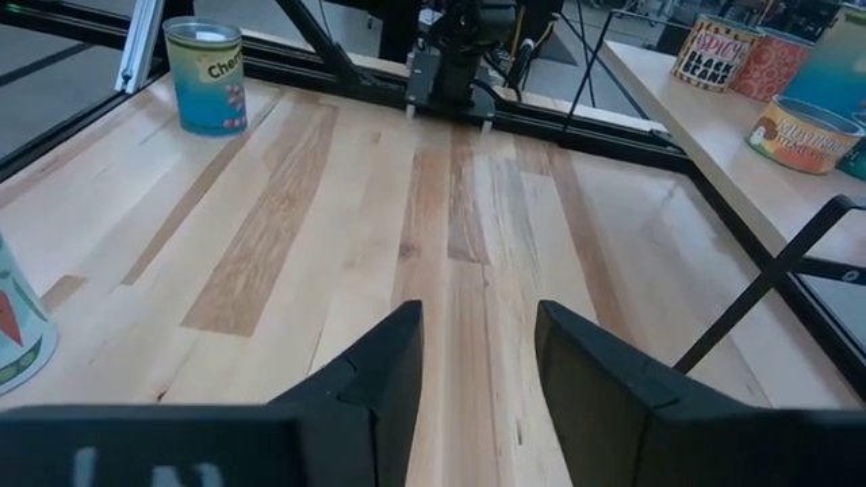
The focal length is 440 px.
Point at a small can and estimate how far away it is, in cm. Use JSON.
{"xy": [203, 41], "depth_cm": 40.1}
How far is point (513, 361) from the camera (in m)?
0.322
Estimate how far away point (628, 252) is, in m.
0.460
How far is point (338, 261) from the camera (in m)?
0.362
